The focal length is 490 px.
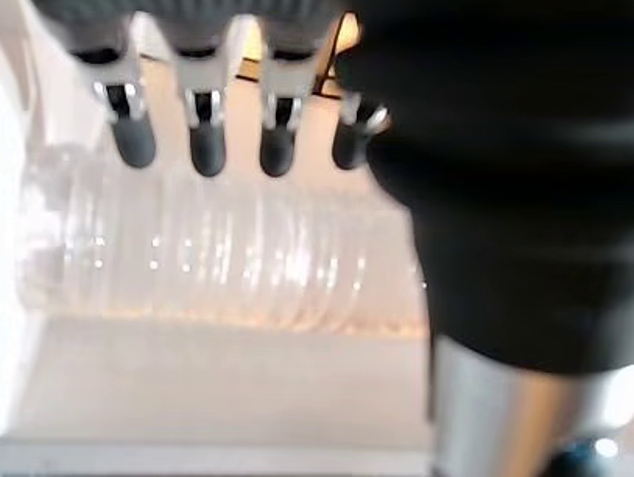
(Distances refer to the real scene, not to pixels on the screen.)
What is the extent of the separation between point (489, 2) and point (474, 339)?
0.04 metres

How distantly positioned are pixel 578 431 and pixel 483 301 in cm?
2.6

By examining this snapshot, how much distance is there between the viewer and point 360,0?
64 millimetres

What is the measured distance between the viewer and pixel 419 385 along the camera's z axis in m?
0.22

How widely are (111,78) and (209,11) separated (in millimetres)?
54

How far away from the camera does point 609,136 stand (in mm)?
54

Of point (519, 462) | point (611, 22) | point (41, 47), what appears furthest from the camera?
point (41, 47)

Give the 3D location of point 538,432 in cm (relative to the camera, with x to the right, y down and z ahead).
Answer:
(3.3, 2.9, 7.4)

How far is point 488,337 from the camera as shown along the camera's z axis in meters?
0.07

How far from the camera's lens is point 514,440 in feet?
0.25

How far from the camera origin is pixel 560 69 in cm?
5.3

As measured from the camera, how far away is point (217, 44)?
0.12 meters

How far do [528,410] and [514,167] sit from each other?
36 mm

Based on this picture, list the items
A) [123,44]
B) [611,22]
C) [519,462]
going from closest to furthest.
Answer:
[611,22] < [519,462] < [123,44]

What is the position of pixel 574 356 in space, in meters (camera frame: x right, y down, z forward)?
(0.033, 0.016, 0.067)

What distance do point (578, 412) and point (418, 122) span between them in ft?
0.15

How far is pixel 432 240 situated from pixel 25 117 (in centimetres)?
14.1

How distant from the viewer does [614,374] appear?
2.70 inches

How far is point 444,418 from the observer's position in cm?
8.3

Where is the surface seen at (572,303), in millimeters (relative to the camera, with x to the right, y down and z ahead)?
(31, 8, 63)

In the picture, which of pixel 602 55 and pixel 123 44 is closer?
pixel 602 55

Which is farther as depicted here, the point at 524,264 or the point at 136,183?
the point at 136,183

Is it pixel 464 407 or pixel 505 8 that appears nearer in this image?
pixel 505 8
